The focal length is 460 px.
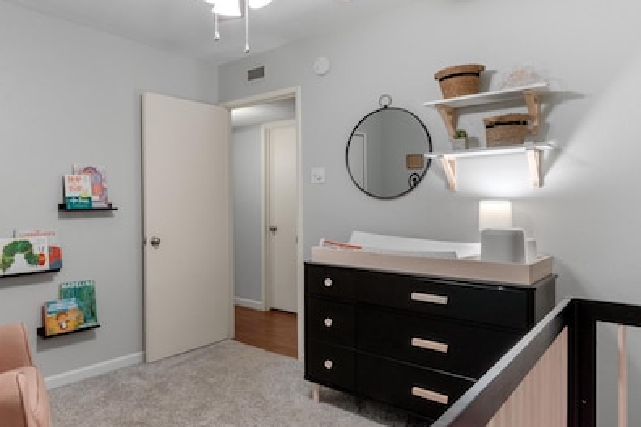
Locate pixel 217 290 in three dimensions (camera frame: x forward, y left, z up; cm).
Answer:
(370, 87, -64)

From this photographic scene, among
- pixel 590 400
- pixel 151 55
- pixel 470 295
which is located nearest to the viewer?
pixel 590 400

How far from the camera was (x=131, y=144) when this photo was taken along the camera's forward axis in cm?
311

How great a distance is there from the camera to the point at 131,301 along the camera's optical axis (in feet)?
10.2

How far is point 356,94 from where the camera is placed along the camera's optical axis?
3.06 meters

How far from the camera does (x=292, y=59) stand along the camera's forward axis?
3.34 m

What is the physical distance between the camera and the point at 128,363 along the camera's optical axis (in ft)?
10.1

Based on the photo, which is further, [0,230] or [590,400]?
[0,230]

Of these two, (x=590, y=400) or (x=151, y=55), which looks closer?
(x=590, y=400)

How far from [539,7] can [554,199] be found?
3.15ft

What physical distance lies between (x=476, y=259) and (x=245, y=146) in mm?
3393

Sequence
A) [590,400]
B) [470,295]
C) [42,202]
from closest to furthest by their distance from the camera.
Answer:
[590,400] → [470,295] → [42,202]

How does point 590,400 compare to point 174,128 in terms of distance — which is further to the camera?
point 174,128

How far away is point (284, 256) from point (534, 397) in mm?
3885

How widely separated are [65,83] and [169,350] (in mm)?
2020

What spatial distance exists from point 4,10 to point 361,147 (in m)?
2.33

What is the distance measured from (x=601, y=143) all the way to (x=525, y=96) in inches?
15.4

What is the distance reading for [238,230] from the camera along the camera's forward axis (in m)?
5.20

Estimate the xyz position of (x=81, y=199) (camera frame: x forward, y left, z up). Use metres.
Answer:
(2.77, 1.56, 0.09)

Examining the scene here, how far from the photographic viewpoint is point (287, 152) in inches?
193

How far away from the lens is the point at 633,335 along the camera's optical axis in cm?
225

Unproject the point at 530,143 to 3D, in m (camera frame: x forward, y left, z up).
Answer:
(2.41, -1.00, 0.34)

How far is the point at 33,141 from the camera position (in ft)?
8.42
